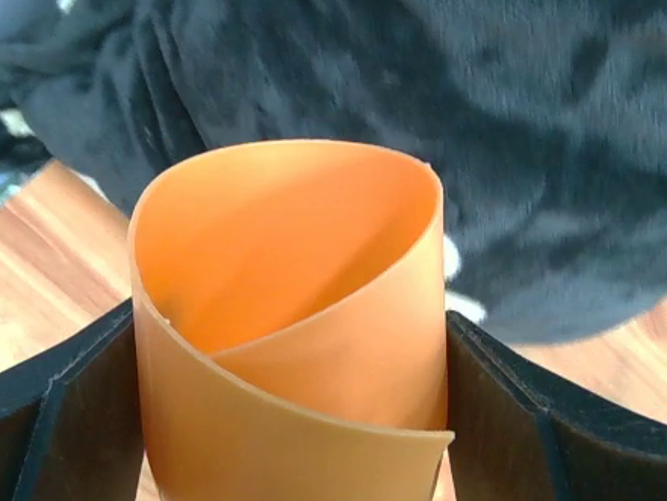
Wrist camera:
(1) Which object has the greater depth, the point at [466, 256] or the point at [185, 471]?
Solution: The point at [466, 256].
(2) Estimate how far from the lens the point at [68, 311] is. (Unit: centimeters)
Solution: 31.0 cm.
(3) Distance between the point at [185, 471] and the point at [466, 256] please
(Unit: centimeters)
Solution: 15.3 cm.
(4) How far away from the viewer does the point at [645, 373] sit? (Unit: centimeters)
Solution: 49.7 cm.
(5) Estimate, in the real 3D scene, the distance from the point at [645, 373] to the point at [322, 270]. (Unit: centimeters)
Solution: 44.1 cm.
